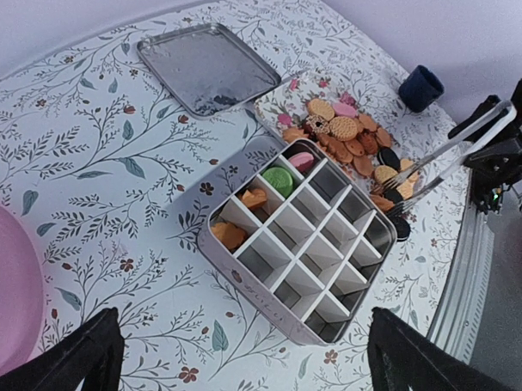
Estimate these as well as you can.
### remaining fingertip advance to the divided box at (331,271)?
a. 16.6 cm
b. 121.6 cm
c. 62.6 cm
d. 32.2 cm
a

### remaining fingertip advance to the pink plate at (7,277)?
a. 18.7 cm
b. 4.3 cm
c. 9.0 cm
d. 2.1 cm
c

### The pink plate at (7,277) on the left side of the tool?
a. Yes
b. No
a

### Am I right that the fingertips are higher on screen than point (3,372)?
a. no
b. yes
b

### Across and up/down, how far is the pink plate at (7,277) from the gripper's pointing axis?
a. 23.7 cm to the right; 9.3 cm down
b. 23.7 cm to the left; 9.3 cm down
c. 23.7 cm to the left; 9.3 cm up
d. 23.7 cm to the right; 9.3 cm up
b

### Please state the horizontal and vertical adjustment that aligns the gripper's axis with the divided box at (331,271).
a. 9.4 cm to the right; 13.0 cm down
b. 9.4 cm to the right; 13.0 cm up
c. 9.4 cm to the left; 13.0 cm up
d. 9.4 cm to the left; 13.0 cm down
a

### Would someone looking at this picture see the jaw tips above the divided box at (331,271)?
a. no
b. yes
a

